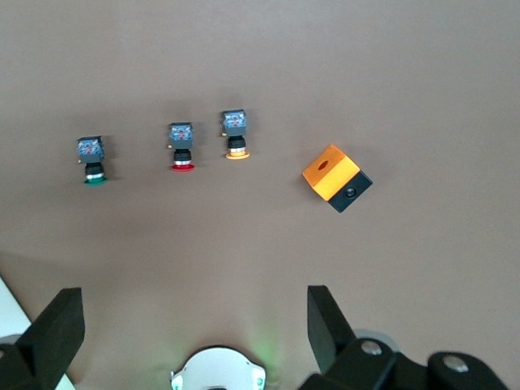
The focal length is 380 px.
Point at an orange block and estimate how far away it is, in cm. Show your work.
Position in the image: (331, 172)
Endpoints: (312, 188), (346, 156)
Size in pixels = √((346 - 312)² + (188 - 156)²) = 47 px
Real size ≈ 7.0 cm
Distance from the camera = focal length × real size / size in pixels = 380 × 7.0 / 47 = 56.6 cm
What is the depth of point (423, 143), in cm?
65.1
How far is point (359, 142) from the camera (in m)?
0.65
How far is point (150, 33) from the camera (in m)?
0.59
